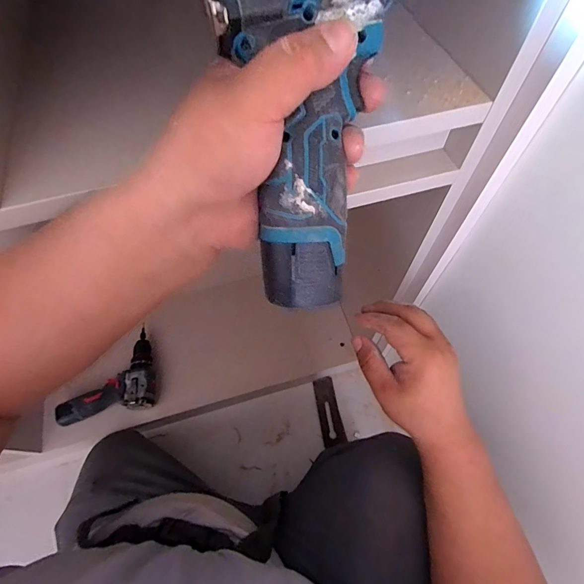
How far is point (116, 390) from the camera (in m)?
0.767
